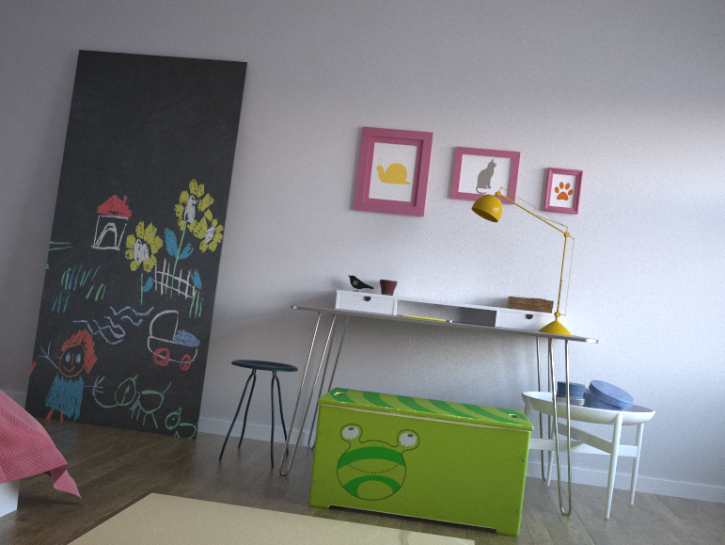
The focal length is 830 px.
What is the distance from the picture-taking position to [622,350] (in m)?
4.27

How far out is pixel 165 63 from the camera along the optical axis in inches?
180

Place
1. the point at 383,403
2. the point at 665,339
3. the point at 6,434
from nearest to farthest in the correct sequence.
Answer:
the point at 6,434
the point at 383,403
the point at 665,339

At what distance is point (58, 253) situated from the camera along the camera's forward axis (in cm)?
446

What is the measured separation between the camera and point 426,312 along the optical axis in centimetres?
437

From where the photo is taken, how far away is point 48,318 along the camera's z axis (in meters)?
4.42

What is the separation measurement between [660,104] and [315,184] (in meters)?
1.81

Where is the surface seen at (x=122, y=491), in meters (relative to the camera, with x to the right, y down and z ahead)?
(-0.90, 0.82, 3.05)

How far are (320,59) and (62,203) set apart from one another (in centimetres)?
160

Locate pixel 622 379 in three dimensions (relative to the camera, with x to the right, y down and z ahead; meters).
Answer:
(1.32, 0.55, 4.27)

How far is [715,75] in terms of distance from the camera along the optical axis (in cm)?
429

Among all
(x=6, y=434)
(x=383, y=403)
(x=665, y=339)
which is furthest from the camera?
(x=665, y=339)

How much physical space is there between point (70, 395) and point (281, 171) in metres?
1.64

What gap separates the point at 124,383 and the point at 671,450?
9.32 ft

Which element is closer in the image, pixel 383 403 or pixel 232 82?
pixel 383 403

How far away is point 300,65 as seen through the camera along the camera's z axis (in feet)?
14.8

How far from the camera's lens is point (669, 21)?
433 centimetres

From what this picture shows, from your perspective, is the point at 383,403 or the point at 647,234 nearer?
the point at 383,403

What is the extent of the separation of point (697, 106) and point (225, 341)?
2.72 meters

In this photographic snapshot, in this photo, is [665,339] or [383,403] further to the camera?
[665,339]

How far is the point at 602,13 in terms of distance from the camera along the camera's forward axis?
4.36m

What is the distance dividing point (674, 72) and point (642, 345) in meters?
1.39

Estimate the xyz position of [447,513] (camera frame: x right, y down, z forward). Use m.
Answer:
(0.32, 0.90, 3.09)
